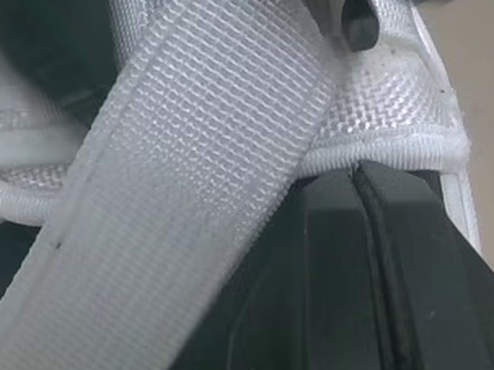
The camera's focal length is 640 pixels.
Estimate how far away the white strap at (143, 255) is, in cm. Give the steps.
Physical size ≈ 2.2 cm
Edge pixels: (58, 205), (213, 297)
Apparent size = √((213 − 58)² + (297 − 205)²) = 180 px
Distance from the camera = focal length × physical size ÷ apparent size = 640 × 2.2 ÷ 180 = 7.8 cm
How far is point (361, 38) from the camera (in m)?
0.102
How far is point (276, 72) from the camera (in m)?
0.081
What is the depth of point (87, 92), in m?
0.080
